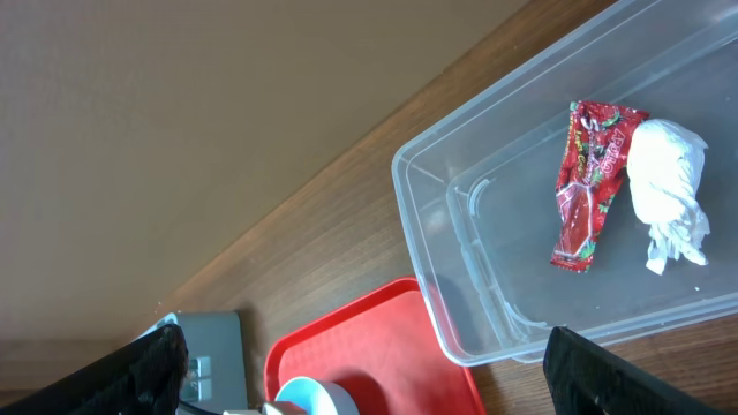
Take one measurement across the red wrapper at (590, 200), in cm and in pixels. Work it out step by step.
Real span ≈ 13.4 cm
Edges: (577, 271), (610, 105)
Apparent span = √((610 − 577)² + (271 − 105)²) = 169 px
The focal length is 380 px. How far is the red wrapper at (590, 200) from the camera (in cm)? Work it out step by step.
Distance from the camera = focal length × real span ÷ apparent span = 380 × 13.4 ÷ 169 = 30.1 cm
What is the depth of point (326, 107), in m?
0.46
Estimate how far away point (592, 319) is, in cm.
29.3
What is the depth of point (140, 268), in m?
0.68
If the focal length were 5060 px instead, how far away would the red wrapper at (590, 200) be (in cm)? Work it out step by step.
Distance from the camera = focal length × real span ÷ apparent span = 5060 × 13.4 ÷ 169 = 401.2 cm
